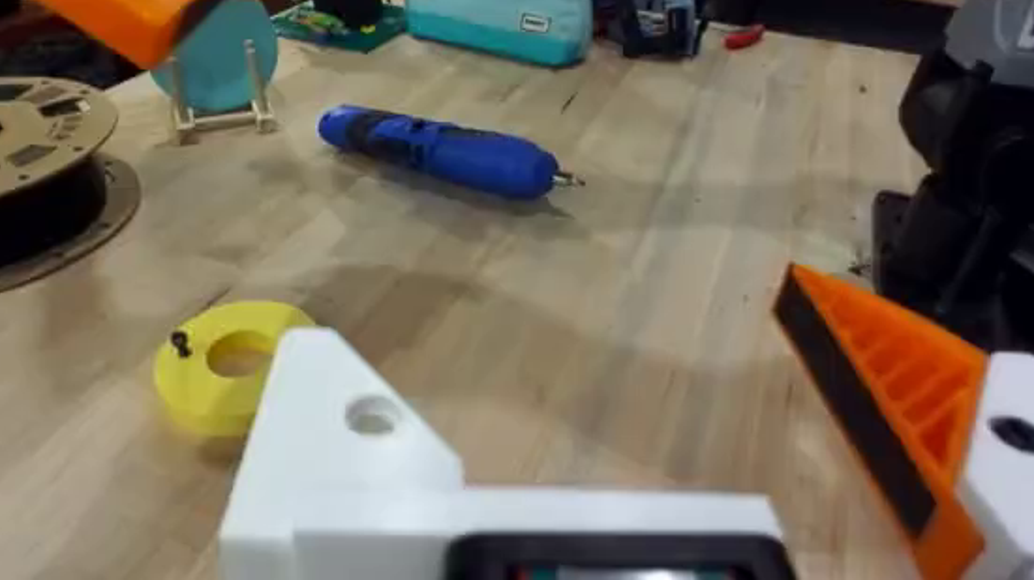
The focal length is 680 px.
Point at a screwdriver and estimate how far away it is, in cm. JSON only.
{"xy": [436, 152], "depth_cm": 53.1}
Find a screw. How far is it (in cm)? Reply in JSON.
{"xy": [179, 342], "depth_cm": 36.4}
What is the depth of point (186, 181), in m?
0.55
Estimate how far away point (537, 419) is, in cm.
36.1
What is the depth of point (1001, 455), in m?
0.14
